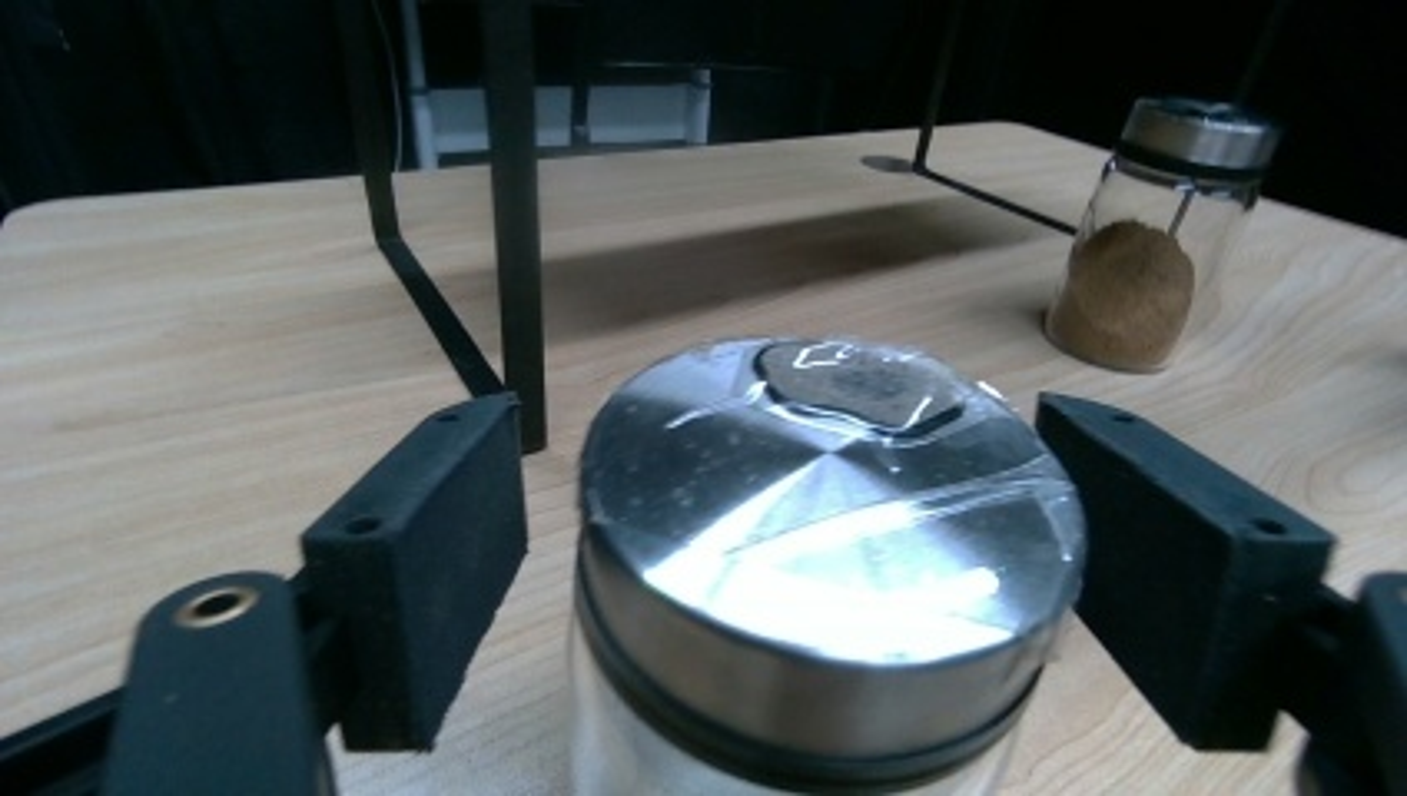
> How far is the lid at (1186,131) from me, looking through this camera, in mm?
roughly 243 millimeters
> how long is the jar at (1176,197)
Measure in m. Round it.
roughly 0.09 meters
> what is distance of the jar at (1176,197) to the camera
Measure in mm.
roughly 249 millimeters
